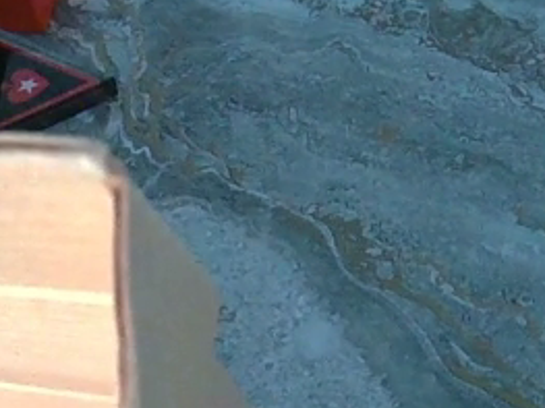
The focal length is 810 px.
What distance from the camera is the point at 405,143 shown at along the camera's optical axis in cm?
26.0

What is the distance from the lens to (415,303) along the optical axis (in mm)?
229

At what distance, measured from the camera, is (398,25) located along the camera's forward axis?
28.9 centimetres

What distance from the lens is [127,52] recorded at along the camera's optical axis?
287 mm

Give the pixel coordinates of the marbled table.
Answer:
[494,148]

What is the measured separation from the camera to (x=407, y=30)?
0.288 meters

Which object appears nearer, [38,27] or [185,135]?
[185,135]

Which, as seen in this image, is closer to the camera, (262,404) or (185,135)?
(262,404)

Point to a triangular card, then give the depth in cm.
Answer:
[19, 92], 26.7 cm

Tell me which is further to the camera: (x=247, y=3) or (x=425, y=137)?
(x=247, y=3)

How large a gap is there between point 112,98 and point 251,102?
0.048 metres

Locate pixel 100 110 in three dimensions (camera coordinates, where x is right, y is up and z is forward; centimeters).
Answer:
(-5.9, 3.2, 27.1)

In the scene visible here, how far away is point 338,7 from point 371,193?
81mm

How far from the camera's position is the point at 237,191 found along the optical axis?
0.251 metres

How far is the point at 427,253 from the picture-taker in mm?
238

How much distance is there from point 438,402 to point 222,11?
159 millimetres

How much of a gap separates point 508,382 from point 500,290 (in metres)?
0.027

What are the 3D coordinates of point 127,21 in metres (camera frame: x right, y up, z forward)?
(-0.054, 0.067, 0.296)

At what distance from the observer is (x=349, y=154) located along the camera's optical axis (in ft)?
0.847
